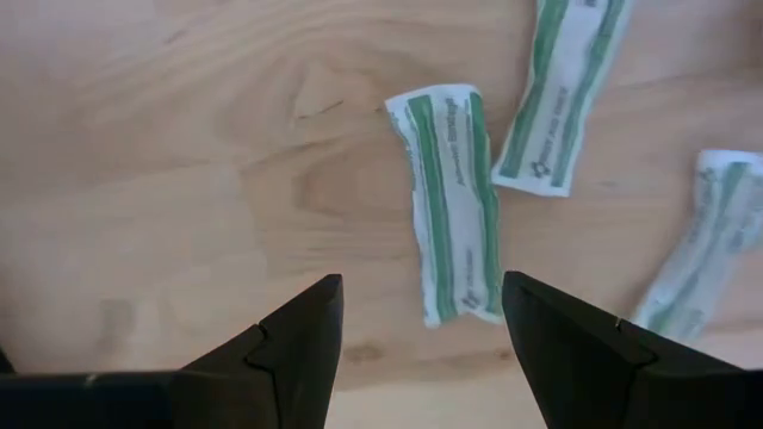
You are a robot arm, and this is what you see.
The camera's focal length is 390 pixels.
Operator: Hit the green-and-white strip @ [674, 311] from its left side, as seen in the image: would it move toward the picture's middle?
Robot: no
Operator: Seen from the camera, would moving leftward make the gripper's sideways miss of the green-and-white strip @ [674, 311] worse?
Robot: yes
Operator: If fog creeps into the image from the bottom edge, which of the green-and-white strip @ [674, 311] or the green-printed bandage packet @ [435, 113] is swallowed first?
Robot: the green-and-white strip
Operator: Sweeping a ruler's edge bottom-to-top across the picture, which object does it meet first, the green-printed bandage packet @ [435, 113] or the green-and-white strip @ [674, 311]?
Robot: the green-and-white strip
